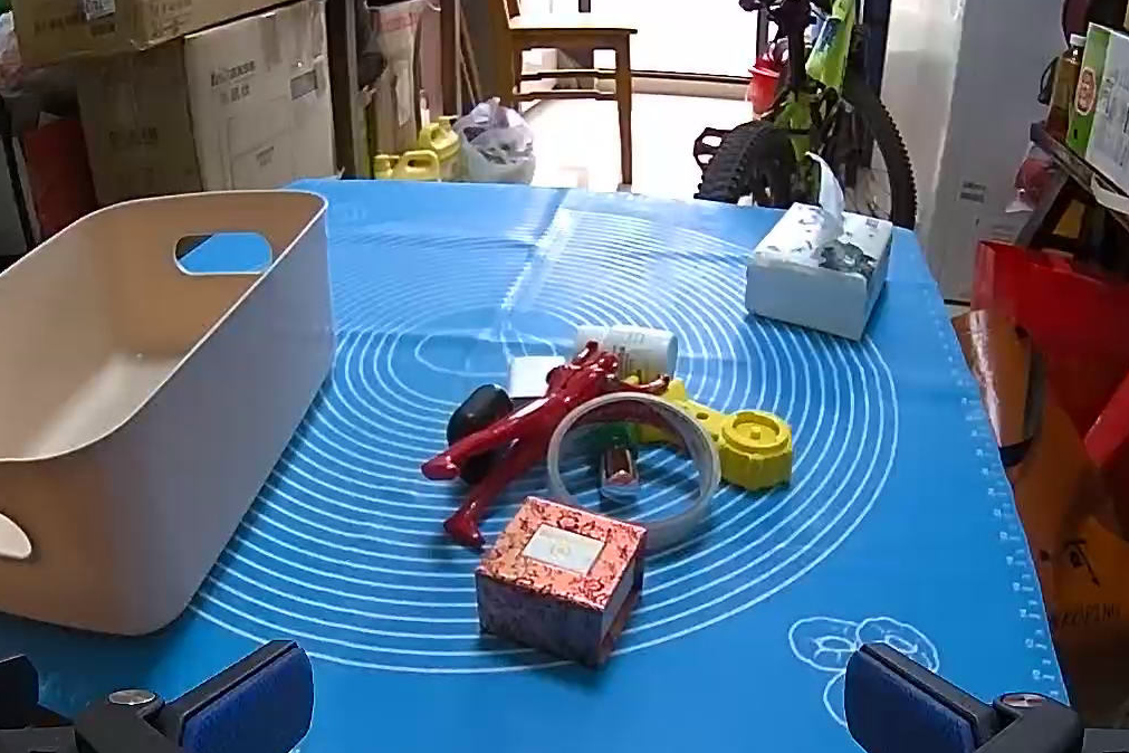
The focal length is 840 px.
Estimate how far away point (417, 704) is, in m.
0.33
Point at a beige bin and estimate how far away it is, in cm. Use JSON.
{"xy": [170, 392], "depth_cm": 30.9}
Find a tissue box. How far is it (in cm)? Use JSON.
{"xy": [791, 286], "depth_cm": 56.8}
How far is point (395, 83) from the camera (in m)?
1.66
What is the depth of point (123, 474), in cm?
28.9
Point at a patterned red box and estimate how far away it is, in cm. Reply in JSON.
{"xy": [561, 579], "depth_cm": 33.4}
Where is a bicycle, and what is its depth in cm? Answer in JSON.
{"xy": [828, 110], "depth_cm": 115.0}
